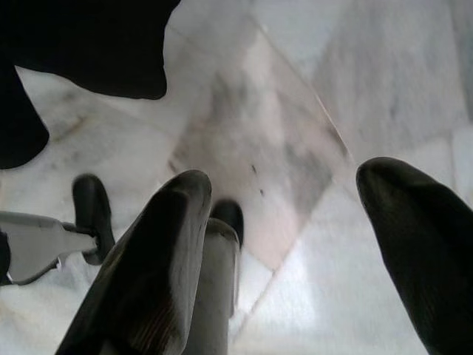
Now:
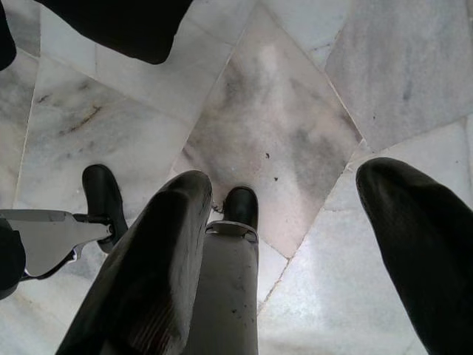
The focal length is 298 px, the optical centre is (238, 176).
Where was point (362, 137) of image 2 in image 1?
[348, 151]
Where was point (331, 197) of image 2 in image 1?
[316, 210]
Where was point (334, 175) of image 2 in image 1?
[320, 188]
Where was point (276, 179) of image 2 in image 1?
[261, 192]
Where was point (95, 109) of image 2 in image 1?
[80, 119]
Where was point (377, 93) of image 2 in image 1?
[363, 107]
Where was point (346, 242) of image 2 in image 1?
[332, 255]
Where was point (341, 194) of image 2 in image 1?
[327, 207]
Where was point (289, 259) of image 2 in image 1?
[274, 271]
